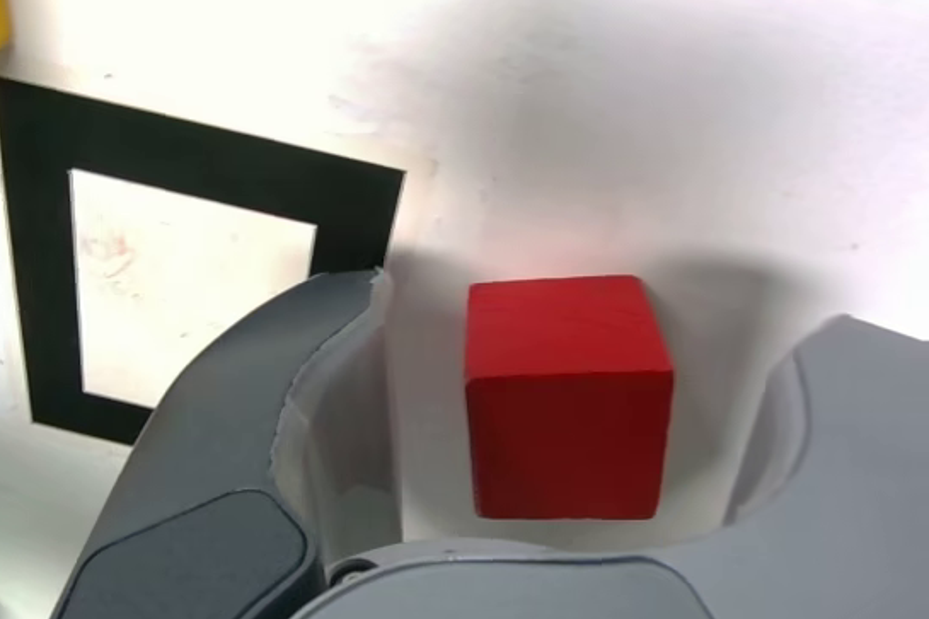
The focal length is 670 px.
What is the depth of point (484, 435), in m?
0.13
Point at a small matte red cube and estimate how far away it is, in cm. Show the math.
Location: (571, 379)
Edges: (466, 397), (670, 397)
Span in the image = 670 - 466 = 204 px
Actual span ~ 3.6 cm
Distance = focal length * actual span / span in the image = 670 * 3.6 / 204 = 11.8 cm
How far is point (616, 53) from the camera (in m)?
0.13
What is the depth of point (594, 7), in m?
0.13
